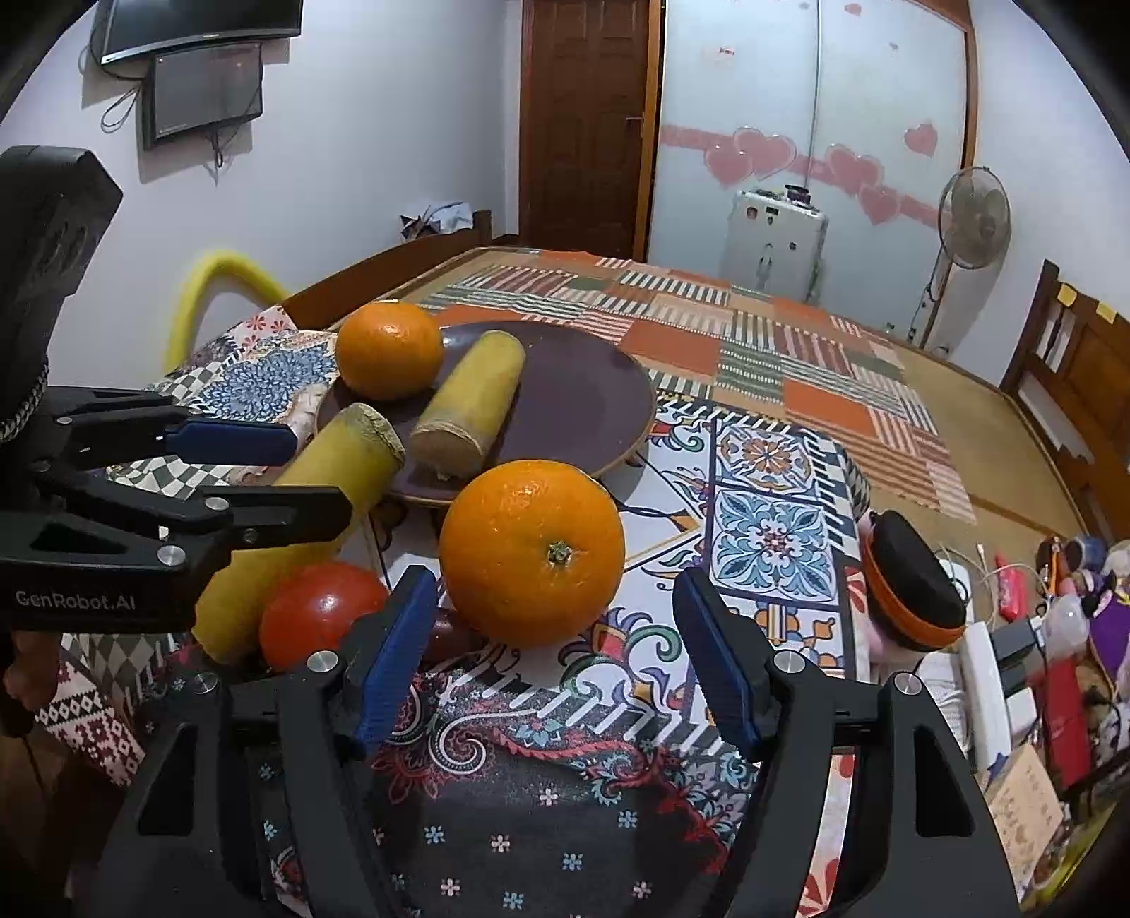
> Does the plate at x=583, y=409 or the tomato at x=311, y=606 sit farther from the camera?
The plate.
> Exceeds 3 inches in width: the yellow cylinder-shaped fruit at x=457, y=428? Write 1 for yes and 0 for no.
0
> Estimate the camera's range to the yellow cylinder-shaped fruit at x=457, y=428. A rough figure will do. Don't use digits.
Seven inches.
